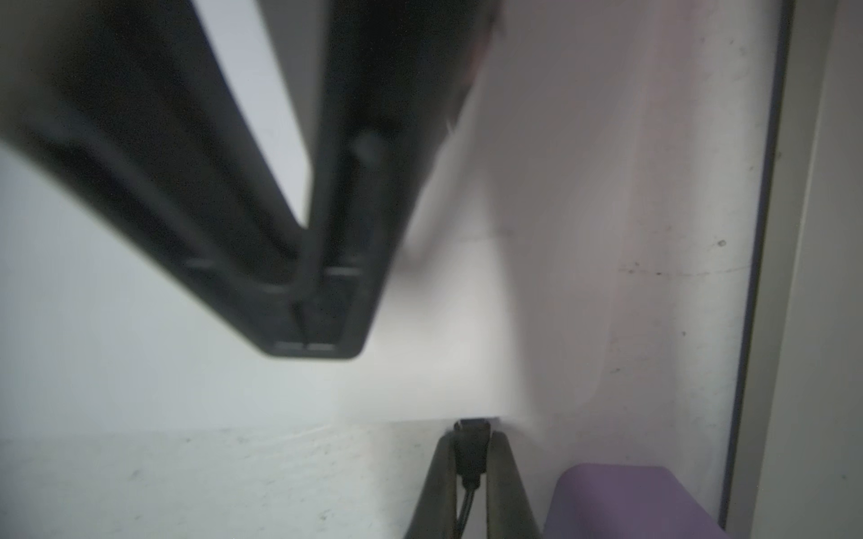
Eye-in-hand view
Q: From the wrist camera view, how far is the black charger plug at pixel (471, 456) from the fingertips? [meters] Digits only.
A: 0.012
